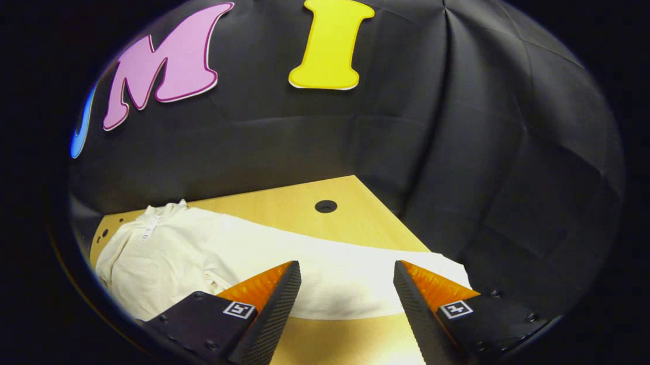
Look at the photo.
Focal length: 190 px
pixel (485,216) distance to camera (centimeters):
45.0
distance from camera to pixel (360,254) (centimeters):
30.3
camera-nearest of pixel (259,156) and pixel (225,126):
pixel (225,126)
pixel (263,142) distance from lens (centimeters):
43.2
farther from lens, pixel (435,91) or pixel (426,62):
pixel (435,91)
